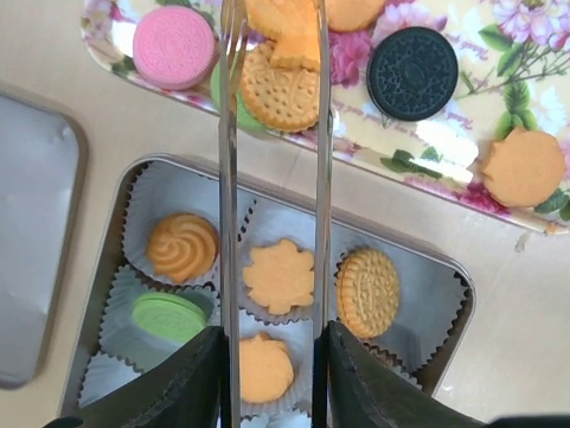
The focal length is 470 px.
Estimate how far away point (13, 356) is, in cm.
31.0
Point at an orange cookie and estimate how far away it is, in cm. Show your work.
Position in the image: (280, 282)
Edges: (278, 243), (278, 314)
Apparent span = 314 - 243 = 71 px
True span ~ 4.1 cm
Depth = focal length * true span / apparent span = 470 * 4.1 / 71 = 27.1 cm
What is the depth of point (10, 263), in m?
0.29
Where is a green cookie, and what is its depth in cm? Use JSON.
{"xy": [166, 315], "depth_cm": 26.7}
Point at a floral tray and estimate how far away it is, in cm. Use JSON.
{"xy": [567, 63], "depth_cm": 24.4}
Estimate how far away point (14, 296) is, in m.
0.30
